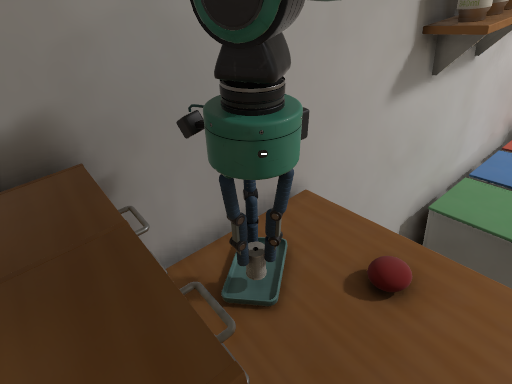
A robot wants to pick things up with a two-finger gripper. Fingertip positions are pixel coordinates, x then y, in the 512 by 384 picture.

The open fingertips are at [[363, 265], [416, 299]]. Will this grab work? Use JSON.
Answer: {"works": true}

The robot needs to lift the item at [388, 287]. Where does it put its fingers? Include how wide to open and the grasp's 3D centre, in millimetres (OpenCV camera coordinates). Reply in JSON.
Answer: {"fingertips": [[359, 274], [419, 287]], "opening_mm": 76, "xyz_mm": [179, 120, 441]}

